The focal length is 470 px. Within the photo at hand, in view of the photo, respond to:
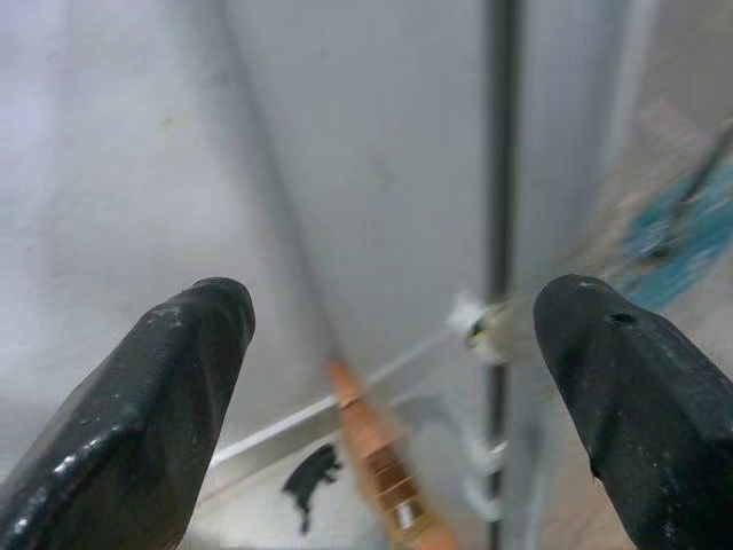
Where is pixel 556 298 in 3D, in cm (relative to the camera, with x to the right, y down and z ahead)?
(3.9, 0.4, 9.7)

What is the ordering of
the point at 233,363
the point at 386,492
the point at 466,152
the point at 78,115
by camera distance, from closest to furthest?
the point at 233,363 < the point at 466,152 < the point at 78,115 < the point at 386,492

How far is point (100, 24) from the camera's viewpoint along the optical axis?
0.45m

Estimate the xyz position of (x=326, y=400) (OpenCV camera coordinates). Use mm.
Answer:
(-83, 232, 878)

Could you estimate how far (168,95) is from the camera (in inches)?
19.69

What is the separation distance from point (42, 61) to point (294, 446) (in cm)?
71.5

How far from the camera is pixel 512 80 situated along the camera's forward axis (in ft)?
0.50

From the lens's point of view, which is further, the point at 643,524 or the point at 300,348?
the point at 300,348

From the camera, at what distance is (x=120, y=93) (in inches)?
18.90

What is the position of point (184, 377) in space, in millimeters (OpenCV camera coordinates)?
(-27, 15, 68)

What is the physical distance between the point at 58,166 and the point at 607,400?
57.2 cm

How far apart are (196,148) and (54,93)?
0.14 m

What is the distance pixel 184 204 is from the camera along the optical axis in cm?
56.9

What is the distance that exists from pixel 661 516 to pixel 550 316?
42 millimetres

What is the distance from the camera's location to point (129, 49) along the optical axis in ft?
1.53

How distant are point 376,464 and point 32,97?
66.6cm

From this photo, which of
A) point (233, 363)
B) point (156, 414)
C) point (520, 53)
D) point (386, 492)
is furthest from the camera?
point (386, 492)

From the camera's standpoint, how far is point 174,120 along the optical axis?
20.27 inches

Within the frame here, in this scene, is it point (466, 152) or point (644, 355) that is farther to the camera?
point (466, 152)

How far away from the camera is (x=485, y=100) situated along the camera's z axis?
0.16 m

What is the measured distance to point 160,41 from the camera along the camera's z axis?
0.47 meters

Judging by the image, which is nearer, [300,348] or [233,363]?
[233,363]

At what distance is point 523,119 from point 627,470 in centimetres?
12.0
